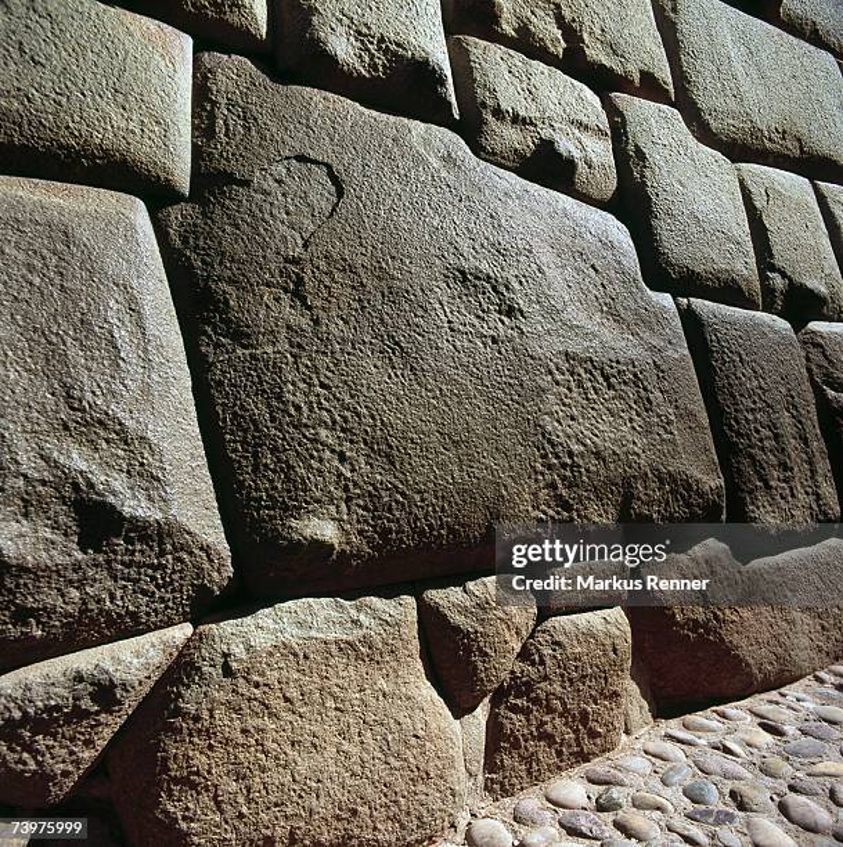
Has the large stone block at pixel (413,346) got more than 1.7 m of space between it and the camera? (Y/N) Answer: Y
